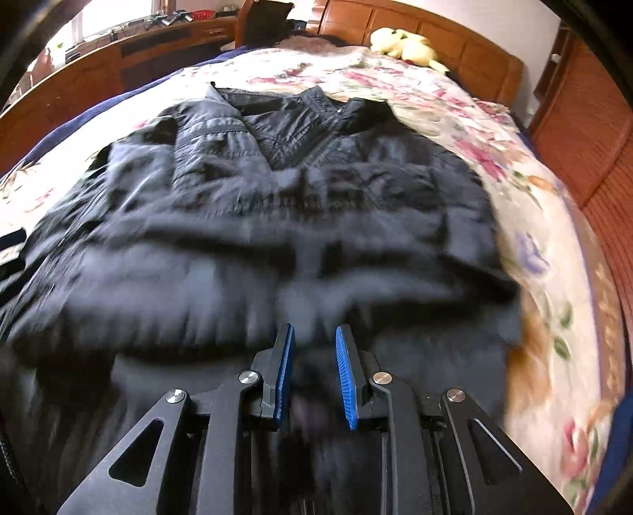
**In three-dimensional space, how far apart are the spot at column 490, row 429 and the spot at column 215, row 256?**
Approximately 16.0 cm.

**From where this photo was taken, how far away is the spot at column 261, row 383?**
Approximately 7.3 cm.

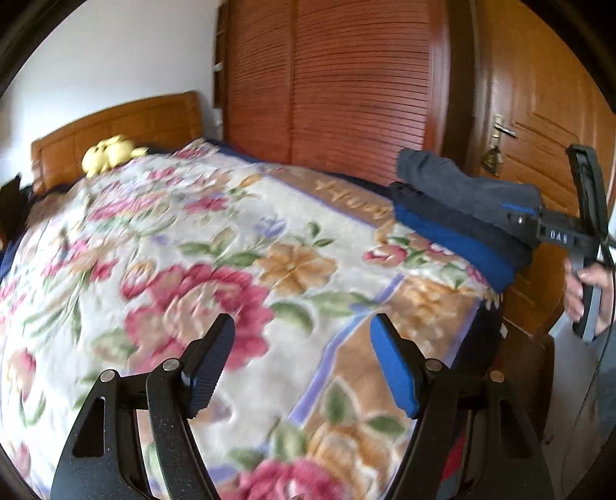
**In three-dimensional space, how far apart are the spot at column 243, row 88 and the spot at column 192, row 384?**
Approximately 149.1 cm.

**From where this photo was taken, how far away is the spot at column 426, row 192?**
Approximately 44.3 cm.

